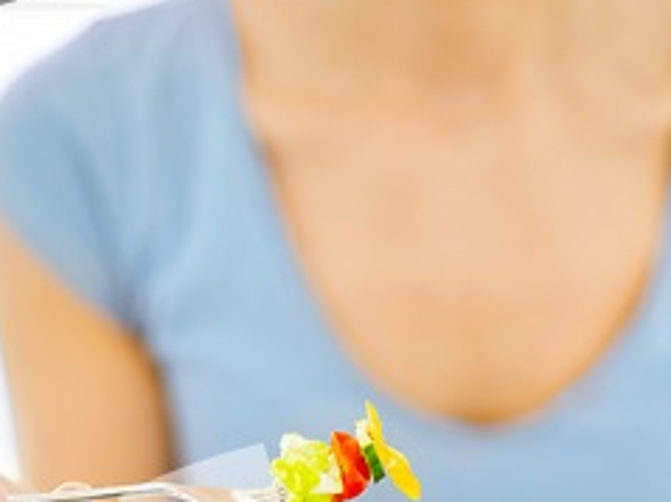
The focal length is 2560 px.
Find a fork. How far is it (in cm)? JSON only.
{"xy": [167, 492], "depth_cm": 97.6}
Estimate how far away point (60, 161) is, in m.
1.19
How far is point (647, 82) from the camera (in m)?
1.24
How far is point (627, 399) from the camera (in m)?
1.26
